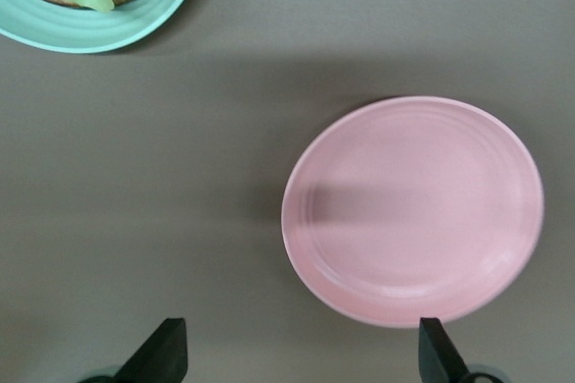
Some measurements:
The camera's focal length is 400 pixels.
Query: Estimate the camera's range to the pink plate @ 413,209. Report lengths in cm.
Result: about 32.3 centimeters
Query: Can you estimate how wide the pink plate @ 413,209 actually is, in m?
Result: about 0.199 meters
